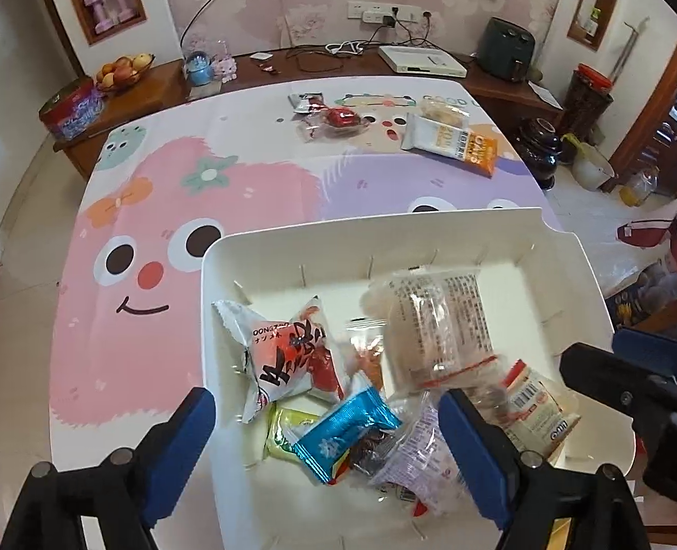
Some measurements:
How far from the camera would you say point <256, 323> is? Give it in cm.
I'd estimate 20.0 cm.
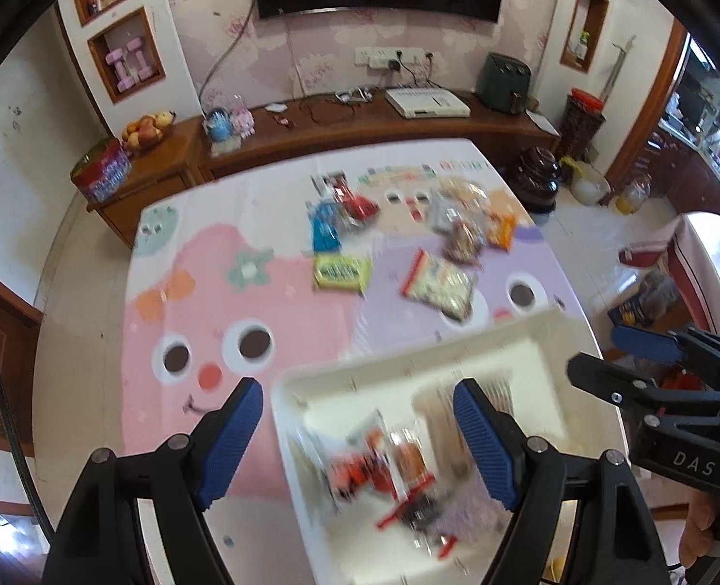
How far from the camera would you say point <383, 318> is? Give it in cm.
I'd estimate 34.3 cm.
